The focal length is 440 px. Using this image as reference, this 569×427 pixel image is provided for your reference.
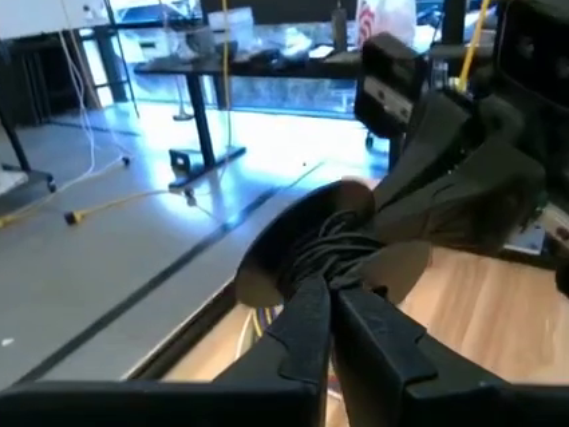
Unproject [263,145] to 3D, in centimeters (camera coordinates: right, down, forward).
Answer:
(-17.2, -54.6, 349.5)

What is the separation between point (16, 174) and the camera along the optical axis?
2983 mm

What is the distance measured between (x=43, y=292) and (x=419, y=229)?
2225mm

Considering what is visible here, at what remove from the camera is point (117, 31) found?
4.180 metres

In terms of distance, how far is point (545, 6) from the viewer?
0.169 meters

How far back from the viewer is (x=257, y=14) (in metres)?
3.444

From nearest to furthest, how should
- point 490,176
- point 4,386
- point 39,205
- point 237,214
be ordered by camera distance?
point 490,176, point 4,386, point 237,214, point 39,205

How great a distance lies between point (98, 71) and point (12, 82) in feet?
2.647

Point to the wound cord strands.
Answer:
[316,250]

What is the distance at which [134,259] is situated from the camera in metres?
2.199

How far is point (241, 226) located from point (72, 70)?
2.965m

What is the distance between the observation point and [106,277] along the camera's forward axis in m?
2.075

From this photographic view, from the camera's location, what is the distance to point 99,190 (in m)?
2.984

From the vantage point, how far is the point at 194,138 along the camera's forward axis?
3.747m

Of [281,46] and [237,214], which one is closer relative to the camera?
[281,46]

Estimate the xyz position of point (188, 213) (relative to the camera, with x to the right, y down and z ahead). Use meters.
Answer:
(-0.579, 0.001, 2.599)

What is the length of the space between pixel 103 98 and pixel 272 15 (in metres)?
2.175

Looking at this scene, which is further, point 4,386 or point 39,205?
point 39,205
